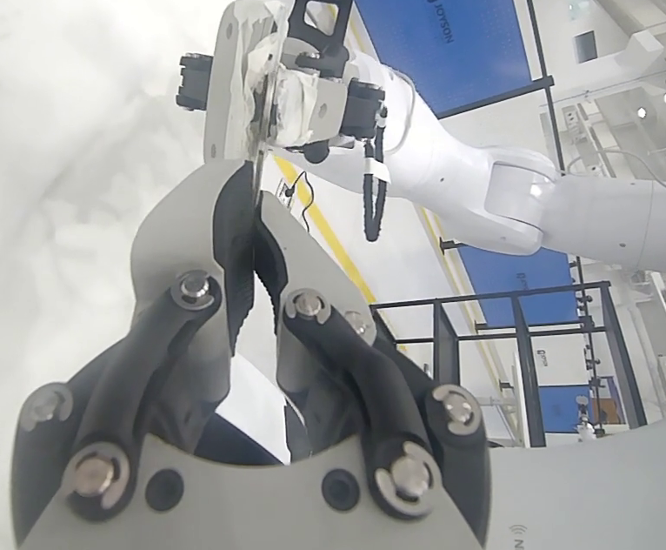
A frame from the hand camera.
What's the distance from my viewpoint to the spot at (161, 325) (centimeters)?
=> The depth is 8.2 cm.
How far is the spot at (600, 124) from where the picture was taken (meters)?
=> Maybe 5.467 m.
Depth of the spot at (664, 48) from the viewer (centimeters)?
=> About 484.0 cm.
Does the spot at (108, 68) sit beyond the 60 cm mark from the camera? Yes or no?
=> No
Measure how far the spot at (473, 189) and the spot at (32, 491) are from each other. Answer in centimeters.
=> approx 37.4 cm
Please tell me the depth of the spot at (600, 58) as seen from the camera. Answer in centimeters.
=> I'd estimate 521.9 cm.
